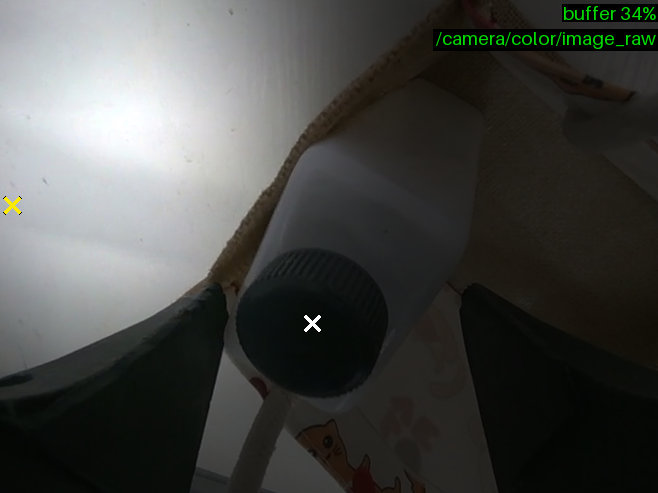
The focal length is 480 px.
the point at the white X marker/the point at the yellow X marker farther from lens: The point at the yellow X marker
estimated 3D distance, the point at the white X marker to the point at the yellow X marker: 38 centimetres
